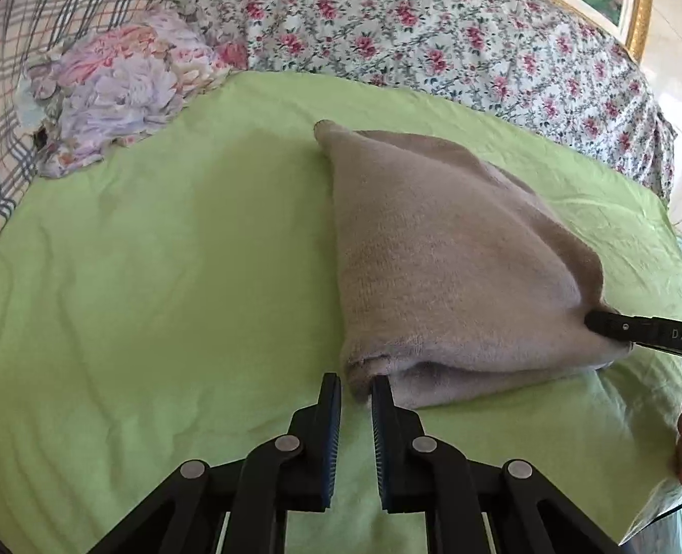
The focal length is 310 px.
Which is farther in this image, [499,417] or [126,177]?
[126,177]

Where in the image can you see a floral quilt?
(412,30)

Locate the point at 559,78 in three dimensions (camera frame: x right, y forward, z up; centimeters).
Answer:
(51.4, 50.3, 50.0)

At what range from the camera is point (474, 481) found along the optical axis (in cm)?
5.9

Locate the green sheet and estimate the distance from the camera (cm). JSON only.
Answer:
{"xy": [159, 293], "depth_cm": 18.4}

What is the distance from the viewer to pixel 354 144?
0.263 m

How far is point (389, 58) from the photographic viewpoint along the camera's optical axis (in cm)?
52.5

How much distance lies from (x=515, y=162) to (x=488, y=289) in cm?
48.5

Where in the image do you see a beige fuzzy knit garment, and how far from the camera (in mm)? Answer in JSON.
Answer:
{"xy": [442, 266], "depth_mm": 168}

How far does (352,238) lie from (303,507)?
0.501 ft

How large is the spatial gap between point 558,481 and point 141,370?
247 millimetres

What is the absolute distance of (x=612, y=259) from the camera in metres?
0.336

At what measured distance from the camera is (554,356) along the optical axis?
15.4 centimetres

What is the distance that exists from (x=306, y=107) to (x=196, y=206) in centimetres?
31.9

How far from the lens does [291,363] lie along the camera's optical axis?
16.4 cm

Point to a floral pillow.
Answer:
(113,95)

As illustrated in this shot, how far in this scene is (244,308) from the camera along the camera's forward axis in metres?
0.187

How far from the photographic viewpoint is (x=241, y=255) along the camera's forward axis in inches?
8.78

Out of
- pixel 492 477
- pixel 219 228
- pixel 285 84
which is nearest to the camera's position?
pixel 492 477

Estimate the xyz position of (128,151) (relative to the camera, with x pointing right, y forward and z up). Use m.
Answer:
(-0.295, 0.336, 0.180)

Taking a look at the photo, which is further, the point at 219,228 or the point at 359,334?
the point at 219,228
